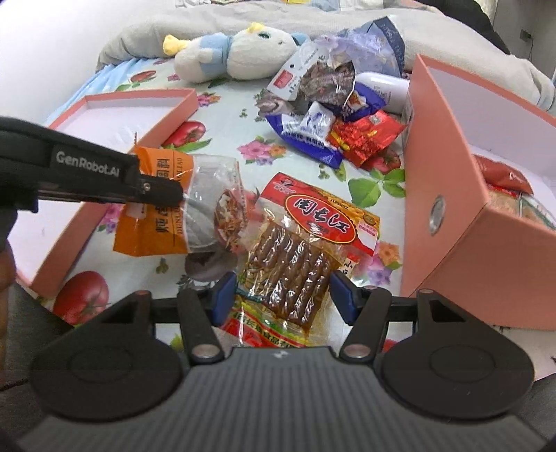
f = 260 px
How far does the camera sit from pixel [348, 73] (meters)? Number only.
0.315
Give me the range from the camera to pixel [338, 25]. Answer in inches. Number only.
19.2
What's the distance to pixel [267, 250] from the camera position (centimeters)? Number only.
14.6
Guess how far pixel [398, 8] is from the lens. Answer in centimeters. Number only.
62.2
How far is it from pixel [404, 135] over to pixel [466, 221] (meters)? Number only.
0.245
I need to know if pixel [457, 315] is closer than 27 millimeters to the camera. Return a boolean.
False
